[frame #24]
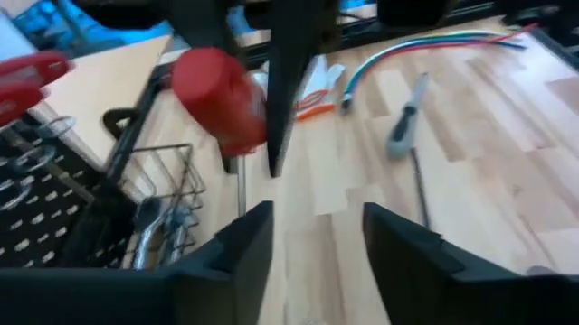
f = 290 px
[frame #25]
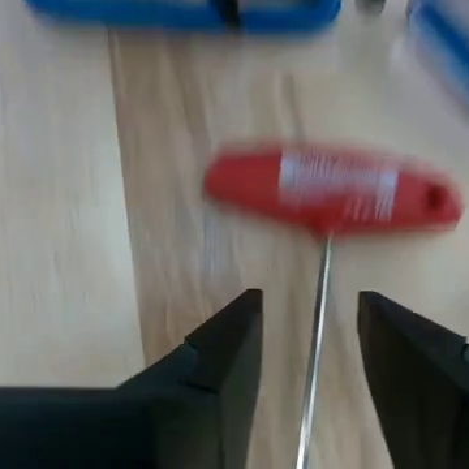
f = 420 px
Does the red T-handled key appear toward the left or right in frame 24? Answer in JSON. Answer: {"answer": "left"}
